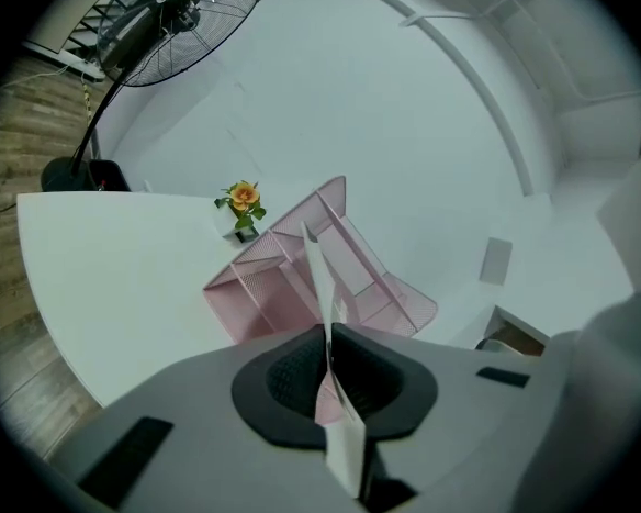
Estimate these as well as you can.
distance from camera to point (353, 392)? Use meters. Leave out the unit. 0.082
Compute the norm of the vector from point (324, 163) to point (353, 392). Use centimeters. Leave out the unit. 61.4
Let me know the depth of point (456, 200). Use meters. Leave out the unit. 0.568
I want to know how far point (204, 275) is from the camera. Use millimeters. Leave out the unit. 265
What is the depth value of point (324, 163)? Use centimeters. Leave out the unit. 53.6
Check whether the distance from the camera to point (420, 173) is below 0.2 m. No
